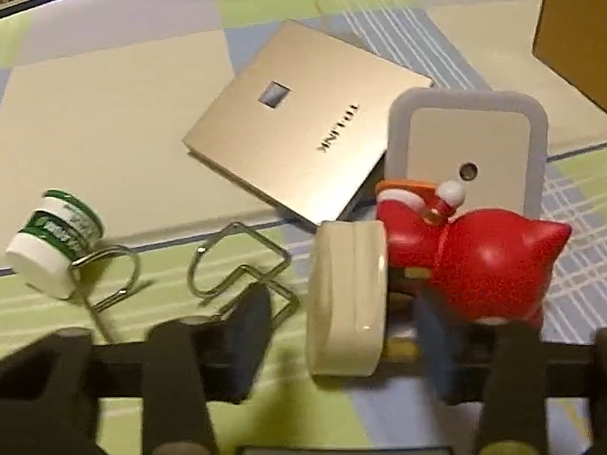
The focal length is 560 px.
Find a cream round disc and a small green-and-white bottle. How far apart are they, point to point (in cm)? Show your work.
Cream round disc: pixel (348, 297), depth: about 16.4 cm
Small green-and-white bottle: pixel (56, 240), depth: about 18.6 cm
Gap in the image plane: about 10.8 cm
Depth gap = 18.6 - 16.4 = 2.2 cm
Distance = sqrt(gap in the image plane^2 + depth gap^2) = sqrt(10.8^2 + 2.2^2) = 11.0 cm
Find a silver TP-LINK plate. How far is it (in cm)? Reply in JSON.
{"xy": [301, 127], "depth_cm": 25.0}
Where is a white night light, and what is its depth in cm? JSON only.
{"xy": [467, 142], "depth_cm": 21.4}
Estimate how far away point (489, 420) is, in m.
0.07
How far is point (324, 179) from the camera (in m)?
0.24
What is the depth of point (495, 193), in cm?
21.6
